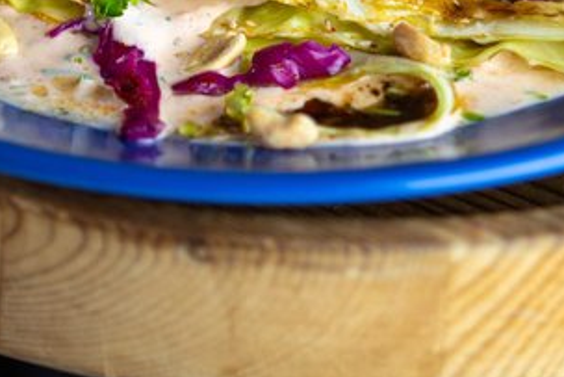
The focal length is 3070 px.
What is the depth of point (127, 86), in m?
0.59
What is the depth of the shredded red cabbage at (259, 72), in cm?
60.0
